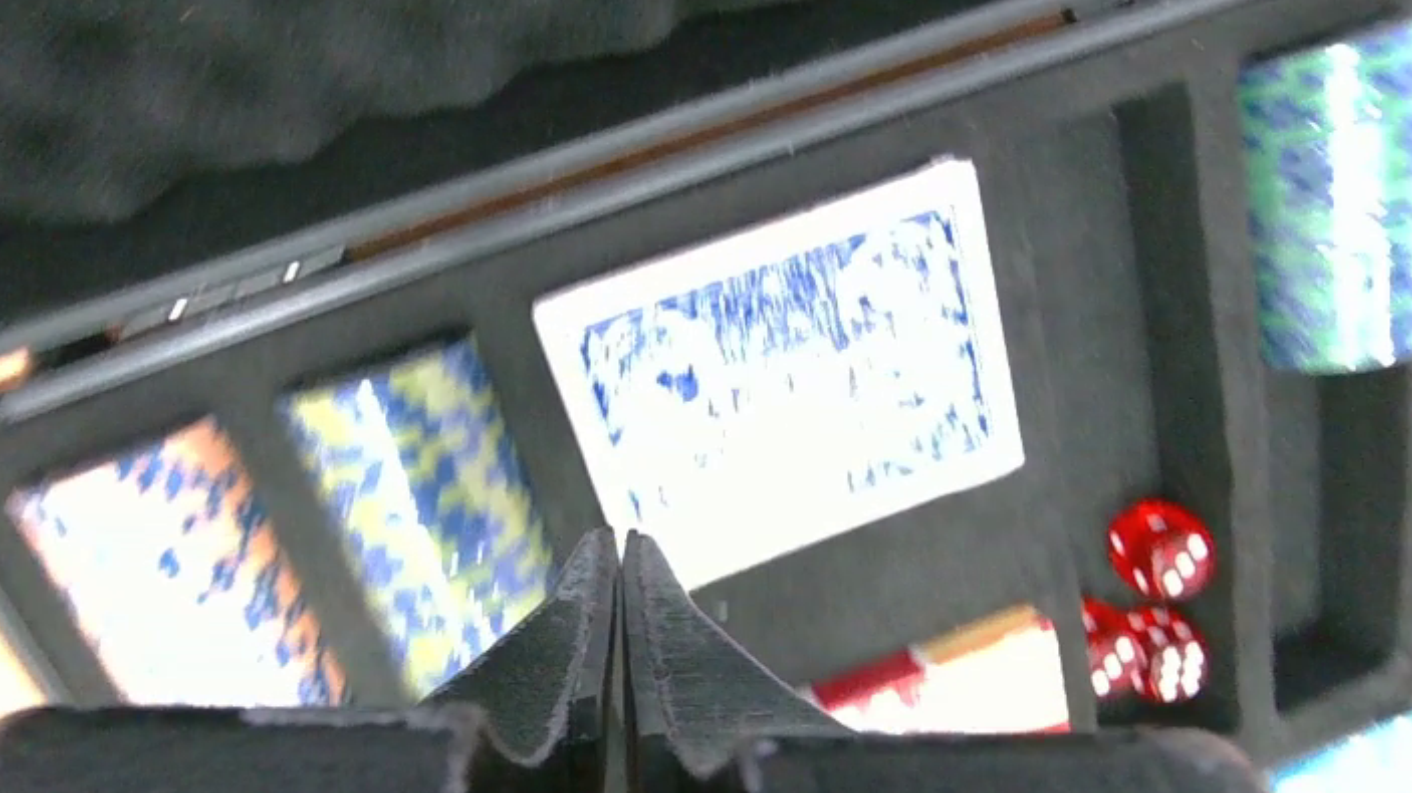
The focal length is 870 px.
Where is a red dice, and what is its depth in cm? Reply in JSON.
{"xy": [1159, 551], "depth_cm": 21.9}
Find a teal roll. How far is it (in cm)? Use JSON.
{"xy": [1346, 185], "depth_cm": 17.5}
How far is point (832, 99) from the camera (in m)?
0.166
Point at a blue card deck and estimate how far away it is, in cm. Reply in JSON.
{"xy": [784, 368], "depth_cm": 17.3}
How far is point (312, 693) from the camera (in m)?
0.174
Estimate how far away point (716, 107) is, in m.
0.158
